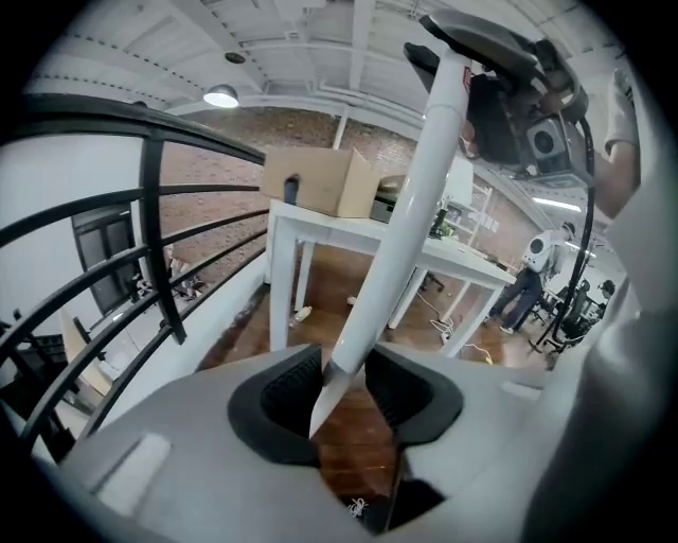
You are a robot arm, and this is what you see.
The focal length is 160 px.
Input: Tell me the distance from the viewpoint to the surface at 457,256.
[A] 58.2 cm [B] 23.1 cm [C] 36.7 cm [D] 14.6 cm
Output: C
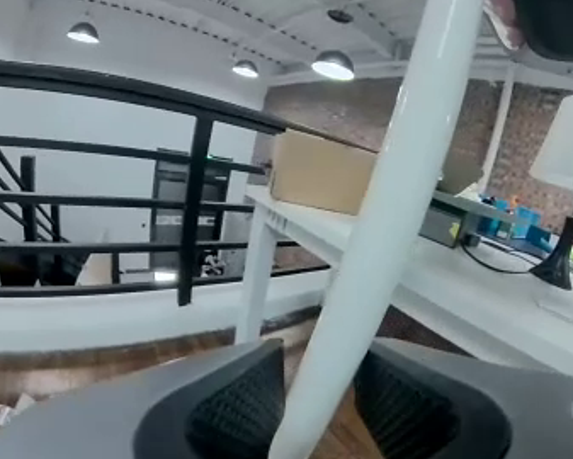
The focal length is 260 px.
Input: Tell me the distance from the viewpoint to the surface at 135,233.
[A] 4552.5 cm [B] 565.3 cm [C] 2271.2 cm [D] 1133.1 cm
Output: B
